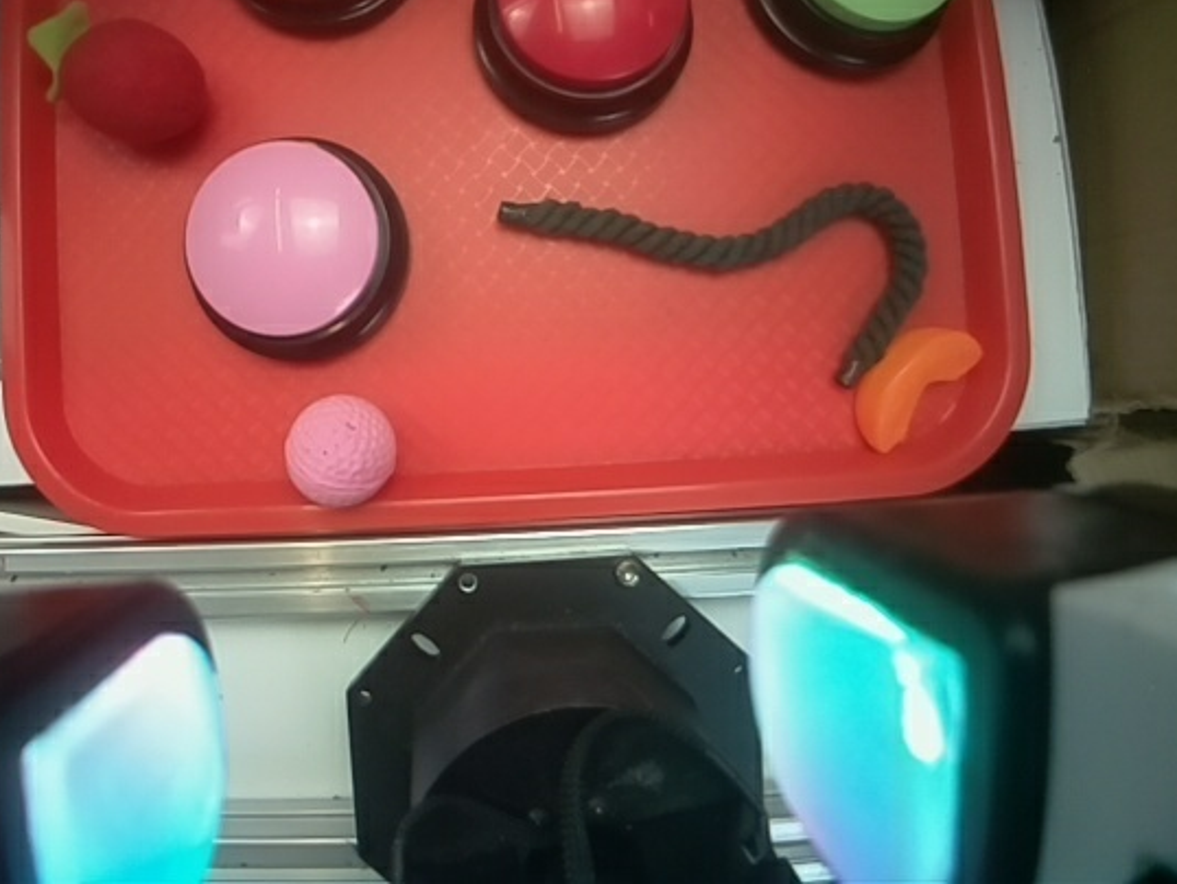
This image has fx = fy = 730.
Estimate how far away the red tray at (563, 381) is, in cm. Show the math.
True span ≈ 41.0 cm
Opposite edges: (3, 187), (1011, 175)
Apparent span = √((1011 − 3)² + (187 − 175)²) = 1008 px
Depth = focal length × true span / apparent span = 730 × 41.0 / 1008 = 29.7 cm
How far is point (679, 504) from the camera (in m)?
0.281
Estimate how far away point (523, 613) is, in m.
0.267
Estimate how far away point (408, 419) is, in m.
0.290
